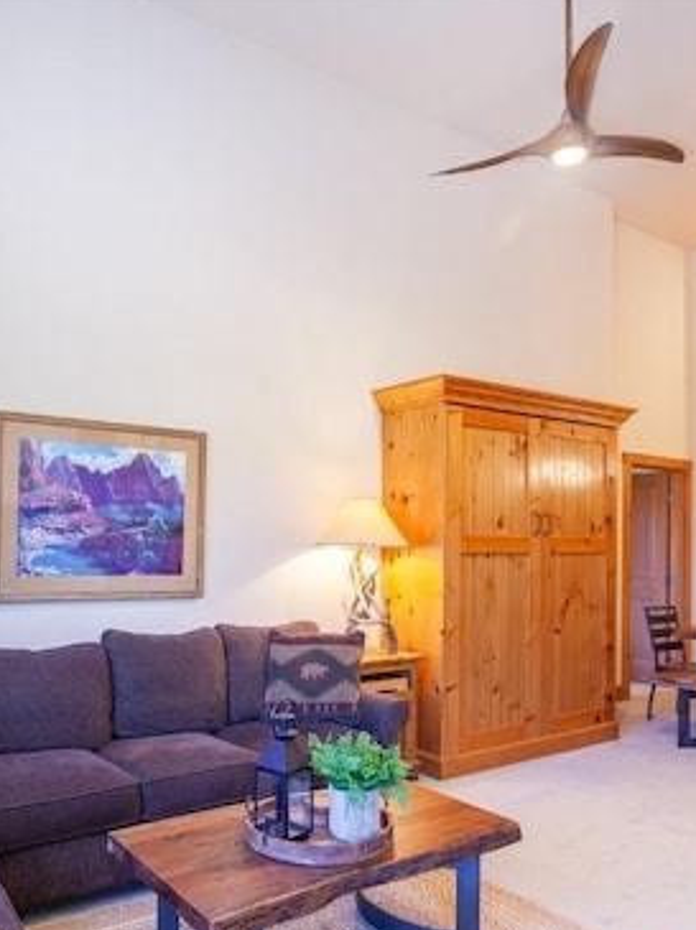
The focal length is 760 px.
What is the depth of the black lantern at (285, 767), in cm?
227.5
